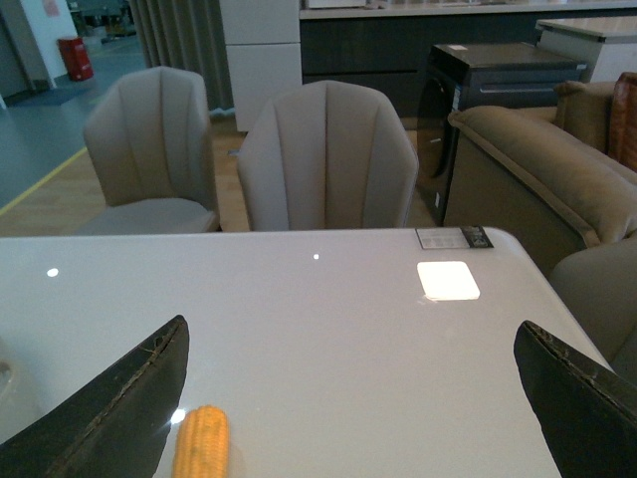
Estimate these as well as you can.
Question: Relative to my fingertips, how far to the side is the corn?
Answer: 4.4 inches left

Question: Along the approach axis only, how far from the fingertips to the corn?
Answer: 5.4 inches

Question: vertical offset, wrist-cam image, gripper line to the corn
Answer: 10.3 inches down

